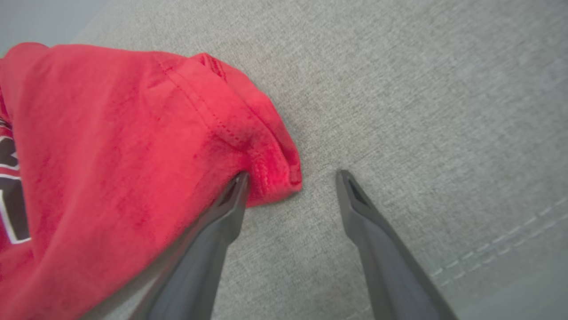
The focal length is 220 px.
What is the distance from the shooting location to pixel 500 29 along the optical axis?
3.20 inches

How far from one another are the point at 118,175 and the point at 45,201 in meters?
0.055

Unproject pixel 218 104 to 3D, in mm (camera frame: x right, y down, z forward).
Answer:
(-27, -23, 92)

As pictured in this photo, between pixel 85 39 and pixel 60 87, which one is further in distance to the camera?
pixel 85 39

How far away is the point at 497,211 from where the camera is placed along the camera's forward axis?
0.247ft

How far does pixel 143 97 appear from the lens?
11.1 centimetres

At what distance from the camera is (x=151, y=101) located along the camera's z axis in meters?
0.107

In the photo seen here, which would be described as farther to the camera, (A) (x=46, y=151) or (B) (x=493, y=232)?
(A) (x=46, y=151)

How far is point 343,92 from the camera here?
0.099 m

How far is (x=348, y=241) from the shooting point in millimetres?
90

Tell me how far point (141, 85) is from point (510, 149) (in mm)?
165

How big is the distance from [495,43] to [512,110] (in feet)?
0.091

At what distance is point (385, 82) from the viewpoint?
93 mm

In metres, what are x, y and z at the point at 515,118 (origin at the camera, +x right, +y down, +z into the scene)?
(0.085, -0.015, 0.076)

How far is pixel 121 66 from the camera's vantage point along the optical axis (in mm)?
116

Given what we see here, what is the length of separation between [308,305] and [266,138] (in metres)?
0.073

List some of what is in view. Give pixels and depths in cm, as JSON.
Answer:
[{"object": "hem", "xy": [261, 147], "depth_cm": 9.4}]

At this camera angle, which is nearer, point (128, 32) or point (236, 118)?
point (236, 118)
